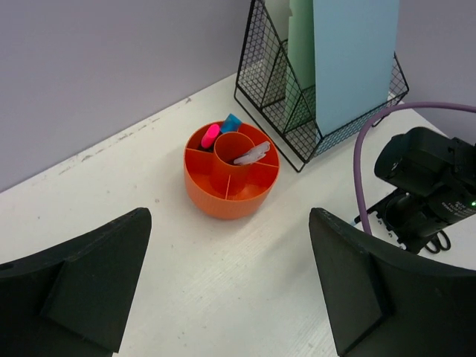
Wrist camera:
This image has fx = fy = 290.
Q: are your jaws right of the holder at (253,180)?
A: No.
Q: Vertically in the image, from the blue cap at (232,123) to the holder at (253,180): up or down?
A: Down.
